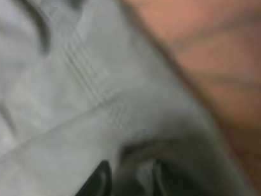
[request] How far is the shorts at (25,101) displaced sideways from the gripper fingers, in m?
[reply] Maybe 0.075 metres left.
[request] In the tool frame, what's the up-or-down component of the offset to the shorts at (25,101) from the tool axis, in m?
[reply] 0.010 metres up relative to the gripper axis.
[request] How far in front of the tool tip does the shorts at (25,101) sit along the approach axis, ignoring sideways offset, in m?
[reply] 0.059 metres ahead.
